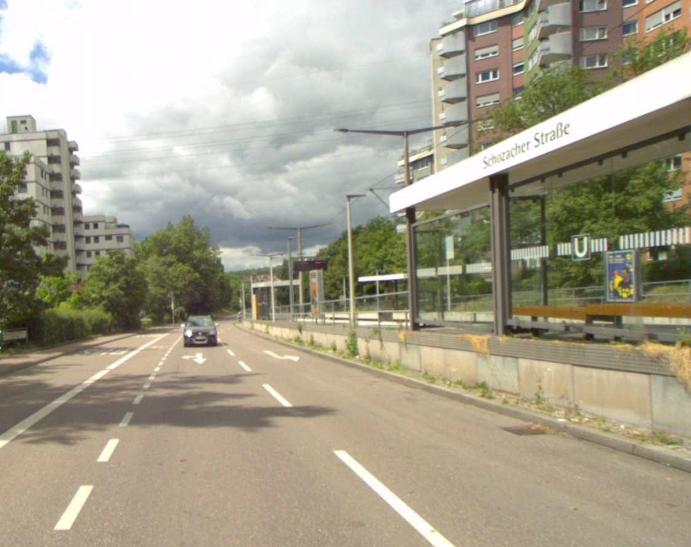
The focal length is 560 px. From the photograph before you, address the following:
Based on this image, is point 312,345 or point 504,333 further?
point 312,345

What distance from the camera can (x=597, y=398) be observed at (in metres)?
7.74

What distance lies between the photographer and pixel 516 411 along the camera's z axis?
889 centimetres

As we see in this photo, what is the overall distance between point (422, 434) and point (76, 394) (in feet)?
24.6

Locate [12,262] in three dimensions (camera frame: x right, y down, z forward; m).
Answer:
(-14.63, -0.64, 21.91)

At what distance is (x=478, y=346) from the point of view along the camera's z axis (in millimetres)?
10434

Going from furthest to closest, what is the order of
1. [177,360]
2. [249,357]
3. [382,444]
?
[249,357] > [177,360] > [382,444]

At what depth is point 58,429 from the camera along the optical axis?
7514 mm

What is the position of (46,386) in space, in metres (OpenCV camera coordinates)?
(-7.41, 2.74, 12.37)

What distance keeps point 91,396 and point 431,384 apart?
6867 millimetres

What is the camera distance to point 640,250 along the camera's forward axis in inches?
288

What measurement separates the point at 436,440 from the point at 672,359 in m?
2.52

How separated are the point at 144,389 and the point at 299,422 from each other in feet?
16.4

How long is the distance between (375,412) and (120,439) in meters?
4.12

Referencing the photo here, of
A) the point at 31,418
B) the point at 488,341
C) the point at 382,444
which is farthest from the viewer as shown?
the point at 488,341

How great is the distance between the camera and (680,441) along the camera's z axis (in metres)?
6.68

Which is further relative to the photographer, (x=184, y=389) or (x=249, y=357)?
(x=249, y=357)

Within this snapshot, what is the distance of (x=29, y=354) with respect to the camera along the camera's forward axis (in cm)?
2190

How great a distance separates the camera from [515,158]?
30.1 feet

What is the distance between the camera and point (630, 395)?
7.26 metres

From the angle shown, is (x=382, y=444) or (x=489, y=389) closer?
(x=382, y=444)

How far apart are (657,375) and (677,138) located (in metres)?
2.68

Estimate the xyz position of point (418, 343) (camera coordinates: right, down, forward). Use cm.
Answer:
(132, 152, 1276)
